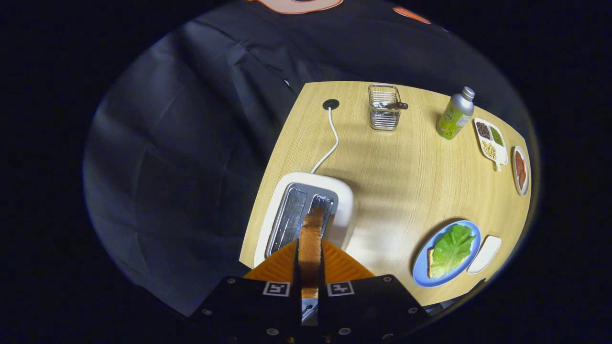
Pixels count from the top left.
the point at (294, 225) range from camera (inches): 9.0
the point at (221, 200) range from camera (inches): 23.4
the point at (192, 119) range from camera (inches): 16.9
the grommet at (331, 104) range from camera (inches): 18.4
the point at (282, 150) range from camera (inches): 19.1
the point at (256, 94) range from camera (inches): 26.0
